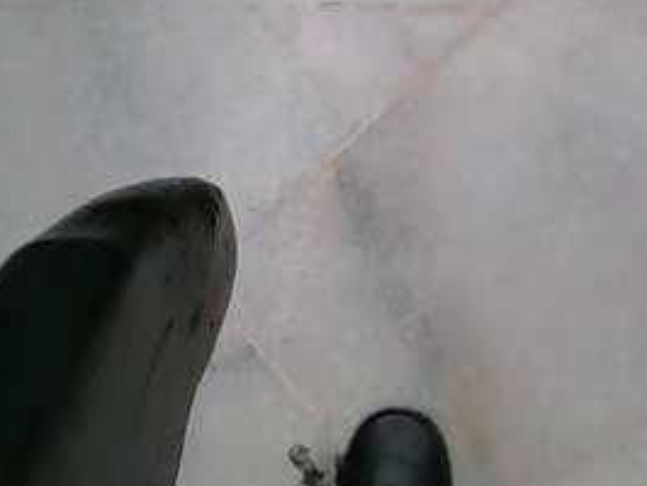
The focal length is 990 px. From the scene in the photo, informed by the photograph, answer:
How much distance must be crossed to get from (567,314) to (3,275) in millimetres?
598

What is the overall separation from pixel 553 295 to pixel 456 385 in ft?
0.285

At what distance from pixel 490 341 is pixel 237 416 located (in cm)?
17.3

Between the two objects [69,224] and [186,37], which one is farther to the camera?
[186,37]

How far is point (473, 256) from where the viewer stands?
25.86 inches

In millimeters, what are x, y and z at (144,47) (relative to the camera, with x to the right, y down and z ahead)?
(-126, -139, 704)

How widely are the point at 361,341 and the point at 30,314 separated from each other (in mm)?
595

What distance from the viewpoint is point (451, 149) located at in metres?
0.664

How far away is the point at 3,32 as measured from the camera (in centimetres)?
72.2

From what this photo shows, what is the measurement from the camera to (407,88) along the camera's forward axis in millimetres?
672

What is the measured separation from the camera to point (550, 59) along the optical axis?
658 mm

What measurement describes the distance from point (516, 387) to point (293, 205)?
7.58 inches

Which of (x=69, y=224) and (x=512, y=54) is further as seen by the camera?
(x=512, y=54)

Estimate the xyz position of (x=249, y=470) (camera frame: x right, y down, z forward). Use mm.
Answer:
(-46, 145, 671)

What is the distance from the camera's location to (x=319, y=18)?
0.686 meters

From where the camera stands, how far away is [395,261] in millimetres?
664

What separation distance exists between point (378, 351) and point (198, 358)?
0.566 metres

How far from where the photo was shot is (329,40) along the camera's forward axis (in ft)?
2.242

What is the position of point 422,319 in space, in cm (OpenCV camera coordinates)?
(6.6, 5.0, 65.9)

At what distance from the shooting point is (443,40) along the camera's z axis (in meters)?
0.671
